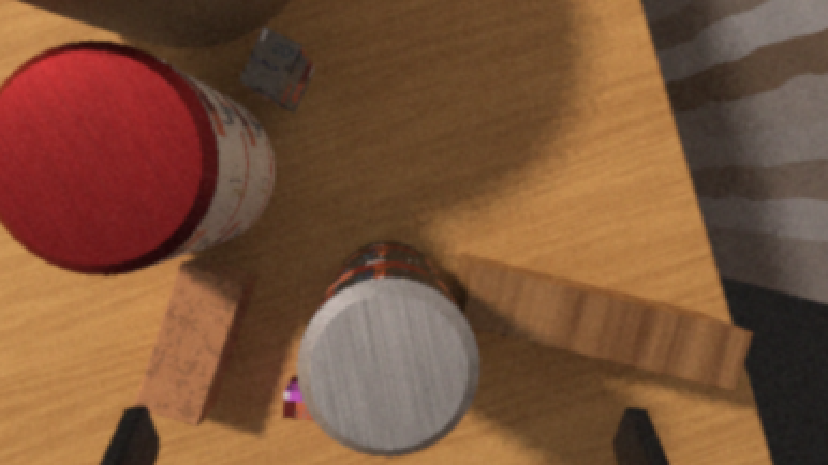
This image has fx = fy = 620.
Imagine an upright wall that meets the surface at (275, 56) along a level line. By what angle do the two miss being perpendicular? About 0°.
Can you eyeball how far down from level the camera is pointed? About 85°.
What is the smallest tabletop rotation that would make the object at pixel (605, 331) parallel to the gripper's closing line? About 13°.
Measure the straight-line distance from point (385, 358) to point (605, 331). About 12.9cm.
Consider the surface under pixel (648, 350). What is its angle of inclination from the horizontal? About 0°.
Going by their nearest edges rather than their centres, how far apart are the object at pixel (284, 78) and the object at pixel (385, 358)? About 7.2cm.
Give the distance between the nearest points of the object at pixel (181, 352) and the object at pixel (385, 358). About 3.7cm.
